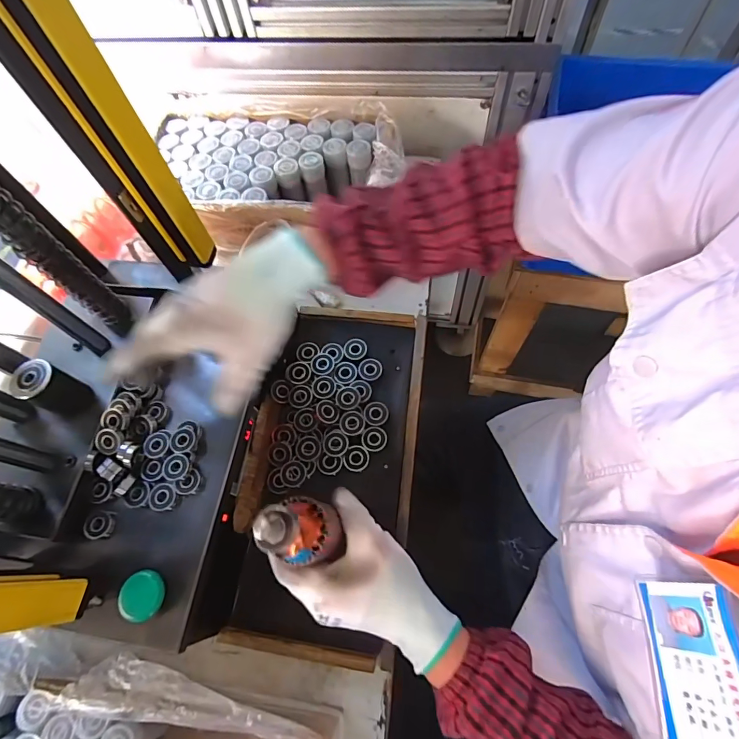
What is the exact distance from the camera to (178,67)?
2.233ft

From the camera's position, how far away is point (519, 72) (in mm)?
615

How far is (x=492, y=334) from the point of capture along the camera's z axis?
0.98 metres

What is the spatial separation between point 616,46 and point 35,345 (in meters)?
2.46

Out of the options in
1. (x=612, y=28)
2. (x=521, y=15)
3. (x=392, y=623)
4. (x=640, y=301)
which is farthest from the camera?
(x=612, y=28)

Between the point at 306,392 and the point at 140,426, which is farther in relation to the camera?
the point at 306,392

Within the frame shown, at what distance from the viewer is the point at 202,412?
0.44 meters

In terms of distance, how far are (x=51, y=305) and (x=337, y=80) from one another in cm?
55.1

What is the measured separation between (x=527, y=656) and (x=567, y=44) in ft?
5.26

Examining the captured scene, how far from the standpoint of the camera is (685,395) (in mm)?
238

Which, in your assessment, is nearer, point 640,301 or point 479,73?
point 640,301

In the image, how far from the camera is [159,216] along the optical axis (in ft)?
1.24

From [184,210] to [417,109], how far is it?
0.49 metres

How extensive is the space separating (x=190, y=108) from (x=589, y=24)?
3.882ft

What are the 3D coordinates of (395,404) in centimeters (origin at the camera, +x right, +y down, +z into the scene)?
(3.4, 4.6, 53.3)

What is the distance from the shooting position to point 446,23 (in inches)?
22.81

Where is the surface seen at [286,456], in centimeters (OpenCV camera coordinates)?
(-10.0, 10.6, 50.4)

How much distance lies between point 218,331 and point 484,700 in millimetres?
331

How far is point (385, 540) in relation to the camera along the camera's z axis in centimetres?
36.1

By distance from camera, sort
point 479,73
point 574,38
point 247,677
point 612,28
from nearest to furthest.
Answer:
point 247,677 → point 479,73 → point 574,38 → point 612,28

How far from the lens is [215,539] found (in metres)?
0.46

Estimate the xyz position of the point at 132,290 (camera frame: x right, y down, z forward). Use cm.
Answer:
(-27.4, -9.1, 48.1)

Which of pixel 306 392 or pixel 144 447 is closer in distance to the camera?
pixel 144 447
